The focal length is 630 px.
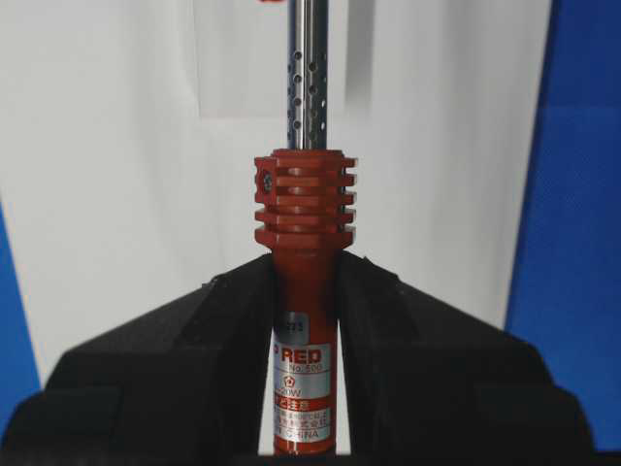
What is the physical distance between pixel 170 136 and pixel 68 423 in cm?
20.9

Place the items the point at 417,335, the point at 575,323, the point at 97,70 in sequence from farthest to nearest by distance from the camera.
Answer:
the point at 575,323
the point at 97,70
the point at 417,335

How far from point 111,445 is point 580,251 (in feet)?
0.950

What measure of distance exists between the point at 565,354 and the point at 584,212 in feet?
0.274

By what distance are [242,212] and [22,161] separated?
94 millimetres

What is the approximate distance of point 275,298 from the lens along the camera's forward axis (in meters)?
0.153

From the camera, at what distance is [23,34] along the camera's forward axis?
0.799 feet

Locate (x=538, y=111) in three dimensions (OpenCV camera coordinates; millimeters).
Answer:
(102, -58, 277)

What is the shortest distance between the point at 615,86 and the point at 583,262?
8.7 cm

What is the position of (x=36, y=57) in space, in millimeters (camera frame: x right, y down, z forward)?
(-106, -73, 248)

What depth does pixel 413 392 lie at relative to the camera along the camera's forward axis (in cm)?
7.5

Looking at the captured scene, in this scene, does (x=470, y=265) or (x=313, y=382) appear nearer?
(x=313, y=382)

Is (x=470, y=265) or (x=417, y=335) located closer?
(x=417, y=335)

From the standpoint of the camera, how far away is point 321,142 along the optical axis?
15.2cm

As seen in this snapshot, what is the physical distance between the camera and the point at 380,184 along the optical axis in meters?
0.284

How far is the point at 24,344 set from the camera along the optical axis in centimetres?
29.9

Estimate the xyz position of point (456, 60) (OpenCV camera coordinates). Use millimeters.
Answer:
(63, -76, 263)

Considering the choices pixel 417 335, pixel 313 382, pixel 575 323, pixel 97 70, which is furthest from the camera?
pixel 575 323

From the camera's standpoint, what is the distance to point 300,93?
148 millimetres

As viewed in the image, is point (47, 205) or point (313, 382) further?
point (47, 205)

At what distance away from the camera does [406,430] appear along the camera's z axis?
0.069 m

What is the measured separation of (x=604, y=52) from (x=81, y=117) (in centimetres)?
22.2

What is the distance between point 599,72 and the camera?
27.2 centimetres
